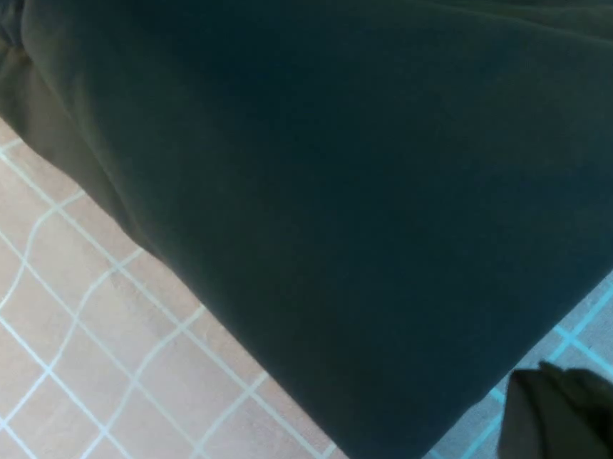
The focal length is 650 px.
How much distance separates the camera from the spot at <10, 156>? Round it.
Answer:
about 0.38 metres
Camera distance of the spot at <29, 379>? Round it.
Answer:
about 0.36 metres
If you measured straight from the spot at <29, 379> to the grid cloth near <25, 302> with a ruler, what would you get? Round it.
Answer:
about 0.04 metres
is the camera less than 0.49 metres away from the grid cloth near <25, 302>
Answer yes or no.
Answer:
yes
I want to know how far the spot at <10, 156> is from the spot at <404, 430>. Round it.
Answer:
about 0.27 metres
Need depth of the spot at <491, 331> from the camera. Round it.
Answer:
about 0.28 metres
